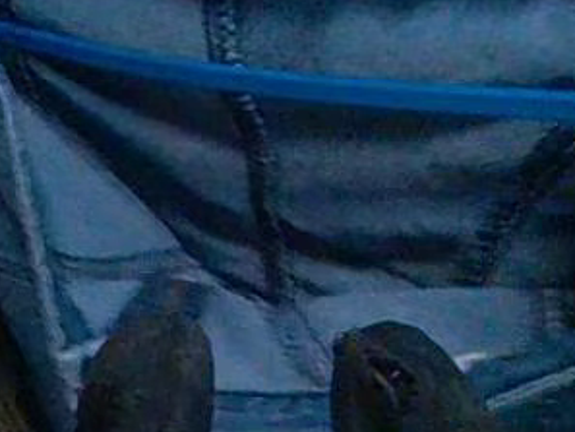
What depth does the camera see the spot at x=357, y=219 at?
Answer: 229 mm
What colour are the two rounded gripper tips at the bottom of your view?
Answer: Dark brown or black
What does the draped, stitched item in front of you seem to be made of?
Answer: It seems to be made of fabric, with thick stitched seams.
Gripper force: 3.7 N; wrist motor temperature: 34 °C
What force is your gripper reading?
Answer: Your gripper force reading is 3.7 N.
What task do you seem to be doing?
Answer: You seem to be handling a piece of clothing or cloth, perhaps one on a hanger.
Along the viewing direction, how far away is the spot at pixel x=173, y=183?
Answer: 234 mm
